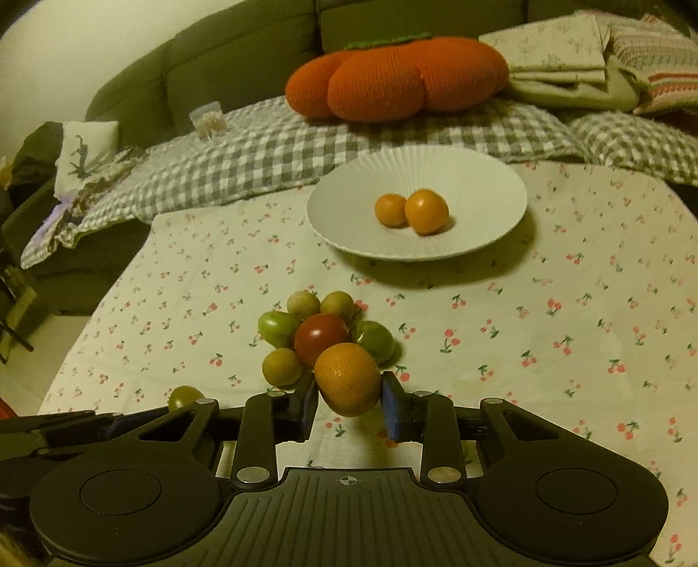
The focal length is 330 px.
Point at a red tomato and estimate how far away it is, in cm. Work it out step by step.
Position in the image: (321, 331)
Edges: (296, 352), (342, 320)
Size in the image = sqrt((342 - 296)**2 + (352 - 320)**2) = 56 px
Physical size ~ 3.9 cm
Distance from the camera = focal length * physical size / size in the image = 330 * 3.9 / 56 = 23.0 cm
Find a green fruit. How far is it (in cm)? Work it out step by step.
Position in the image: (277, 327)
Edges: (271, 344), (282, 312)
Size in the image = sqrt((282 - 271)**2 + (344 - 312)**2) = 34 px
Physical size ~ 2.5 cm
Distance from the camera = focal length * physical size / size in the image = 330 * 2.5 / 34 = 24.3 cm
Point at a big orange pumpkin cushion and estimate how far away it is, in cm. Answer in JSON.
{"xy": [386, 83], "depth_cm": 33.8}
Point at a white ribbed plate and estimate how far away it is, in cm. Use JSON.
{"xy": [483, 193], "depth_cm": 29.7}
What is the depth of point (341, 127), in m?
0.420
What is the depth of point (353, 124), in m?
0.418
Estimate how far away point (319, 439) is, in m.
0.189
